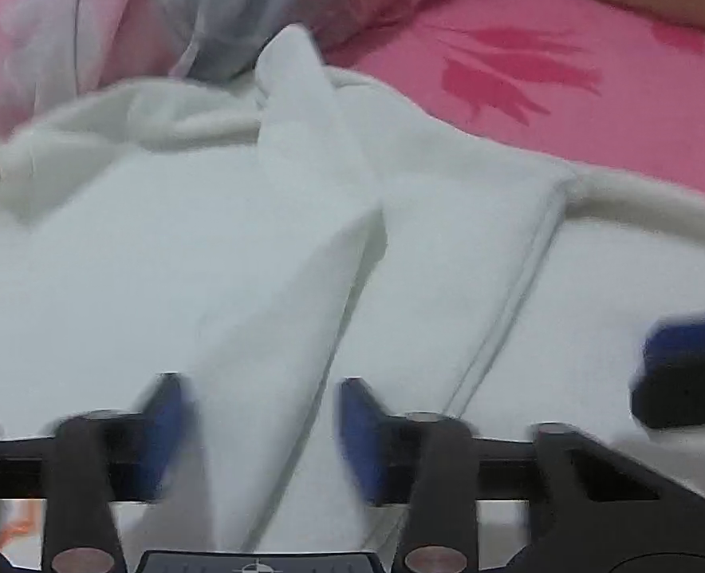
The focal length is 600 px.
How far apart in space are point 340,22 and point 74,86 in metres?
0.169

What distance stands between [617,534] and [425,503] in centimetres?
2.7

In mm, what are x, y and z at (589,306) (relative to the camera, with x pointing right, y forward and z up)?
(78, 186, -7)

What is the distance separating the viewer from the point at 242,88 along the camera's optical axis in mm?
301

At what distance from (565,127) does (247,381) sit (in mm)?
211

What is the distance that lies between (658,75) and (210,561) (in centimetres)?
36.1

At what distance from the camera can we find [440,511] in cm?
7.7

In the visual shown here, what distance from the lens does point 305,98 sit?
10.23 inches

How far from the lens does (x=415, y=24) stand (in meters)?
0.378

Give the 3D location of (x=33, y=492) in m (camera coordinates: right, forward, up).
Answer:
(-0.052, 0.086, -0.036)

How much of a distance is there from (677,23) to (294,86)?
1.034 ft

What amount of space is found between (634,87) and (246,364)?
27.5 centimetres

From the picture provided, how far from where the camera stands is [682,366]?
0.127 metres

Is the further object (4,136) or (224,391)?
(4,136)

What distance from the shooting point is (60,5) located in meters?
0.248

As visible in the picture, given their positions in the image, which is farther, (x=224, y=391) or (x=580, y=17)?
(x=580, y=17)

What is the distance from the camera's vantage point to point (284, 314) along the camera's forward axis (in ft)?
0.590

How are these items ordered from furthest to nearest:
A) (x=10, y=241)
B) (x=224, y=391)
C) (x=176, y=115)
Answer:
(x=176, y=115)
(x=10, y=241)
(x=224, y=391)

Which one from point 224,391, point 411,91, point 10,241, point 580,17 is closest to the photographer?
point 224,391

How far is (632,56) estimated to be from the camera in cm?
33.5

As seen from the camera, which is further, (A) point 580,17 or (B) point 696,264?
(A) point 580,17

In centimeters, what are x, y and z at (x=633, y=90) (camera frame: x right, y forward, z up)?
(16.6, 30.4, 10.8)

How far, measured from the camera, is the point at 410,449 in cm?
10.4
